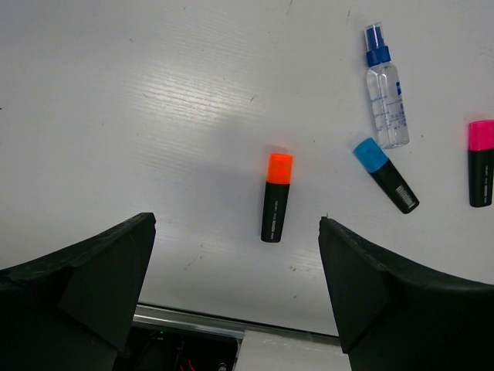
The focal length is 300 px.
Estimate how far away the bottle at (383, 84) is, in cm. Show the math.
Real span: about 13.1 cm
Edges: (373, 24), (394, 147)
Span in pixels = sqrt((394 - 373)^2 + (147 - 24)^2) = 125 px
Depth = focal length * real span / span in pixels = 300 * 13.1 / 125 = 31.4 cm
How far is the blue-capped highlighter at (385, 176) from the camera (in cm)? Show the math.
Real span: about 2.6 cm
Edges: (378, 183), (396, 169)
Span in pixels = sqrt((396 - 378)^2 + (183 - 169)^2) = 23 px
Depth = focal length * real span / span in pixels = 300 * 2.6 / 23 = 33.9 cm
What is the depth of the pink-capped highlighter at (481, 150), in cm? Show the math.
Real span: about 10.5 cm
Edges: (481, 120), (481, 206)
Span in pixels = 206 - 120 = 86 px
Depth = focal length * real span / span in pixels = 300 * 10.5 / 86 = 36.6 cm
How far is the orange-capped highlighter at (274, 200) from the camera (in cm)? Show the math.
Real span: about 10.5 cm
Edges: (269, 242), (281, 154)
Span in pixels = sqrt((281 - 269)^2 + (242 - 154)^2) = 89 px
Depth = focal length * real span / span in pixels = 300 * 10.5 / 89 = 35.4 cm
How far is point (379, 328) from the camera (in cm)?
8.1
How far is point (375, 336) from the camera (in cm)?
8.3
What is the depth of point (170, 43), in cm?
32.0
